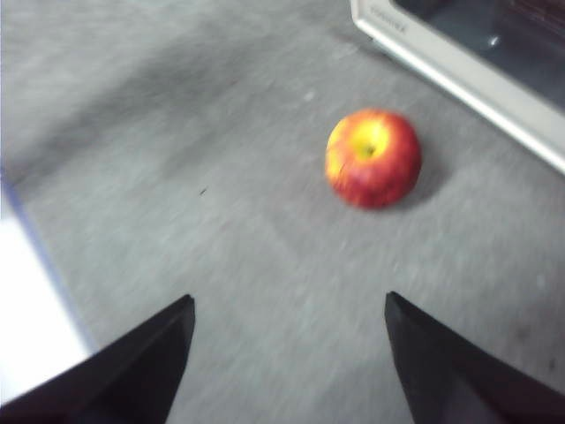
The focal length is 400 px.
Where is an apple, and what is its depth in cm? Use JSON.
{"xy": [373, 155], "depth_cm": 28.3}
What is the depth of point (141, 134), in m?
0.412
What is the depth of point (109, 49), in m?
0.470
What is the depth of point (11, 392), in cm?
33.8
